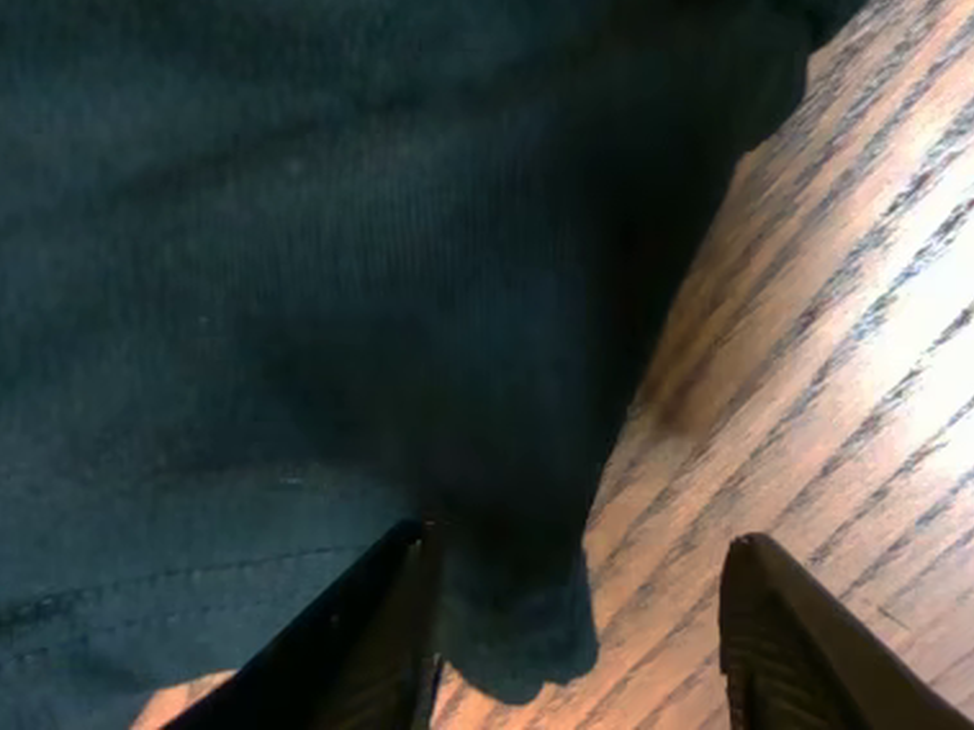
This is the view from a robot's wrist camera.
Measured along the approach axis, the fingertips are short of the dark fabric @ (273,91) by 2.5 cm.
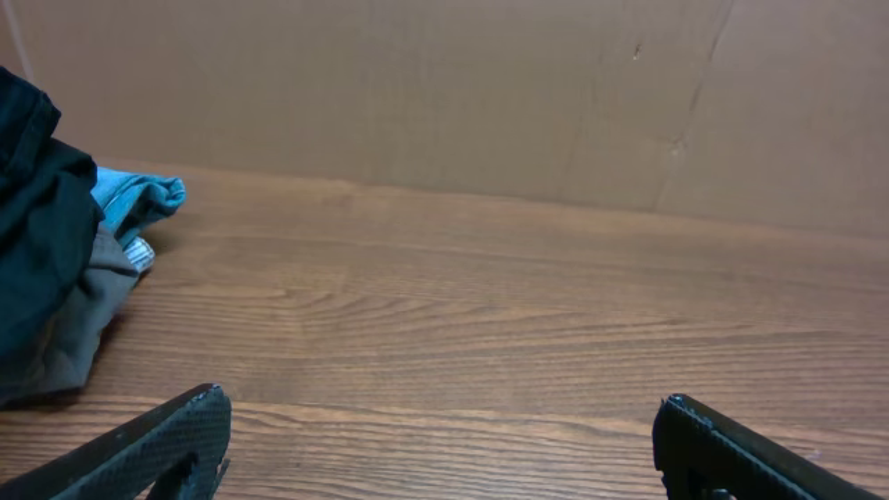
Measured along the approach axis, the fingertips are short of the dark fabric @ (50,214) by 15.3 cm.
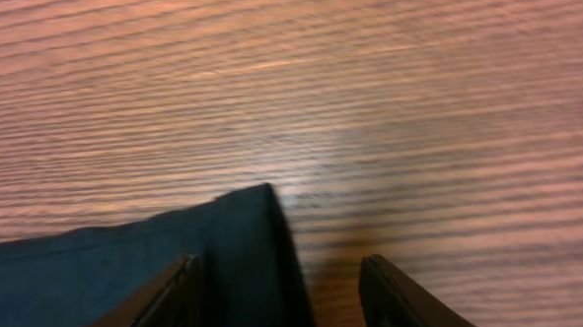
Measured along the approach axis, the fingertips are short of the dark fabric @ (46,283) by 1.9 cm.
